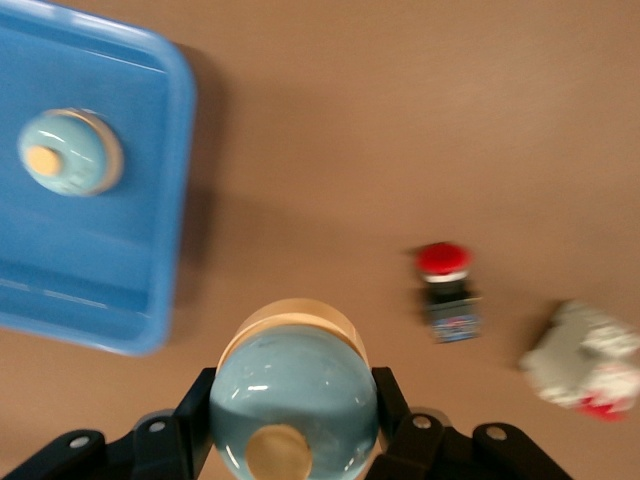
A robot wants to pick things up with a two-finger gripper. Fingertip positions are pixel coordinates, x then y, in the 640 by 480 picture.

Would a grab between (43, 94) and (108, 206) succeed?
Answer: Yes

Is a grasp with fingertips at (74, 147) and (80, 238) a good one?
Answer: No

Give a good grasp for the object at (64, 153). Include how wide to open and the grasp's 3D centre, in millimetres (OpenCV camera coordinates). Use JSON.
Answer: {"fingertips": [[52, 94], [101, 206]], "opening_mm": 85, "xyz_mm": [-184, -67, 290]}

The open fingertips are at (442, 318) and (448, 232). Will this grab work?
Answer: No

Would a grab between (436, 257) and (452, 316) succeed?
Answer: No

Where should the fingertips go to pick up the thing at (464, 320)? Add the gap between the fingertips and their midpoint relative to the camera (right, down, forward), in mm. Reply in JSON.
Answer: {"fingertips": [[409, 294], [480, 281]], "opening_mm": 59, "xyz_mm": [103, 39, 324]}

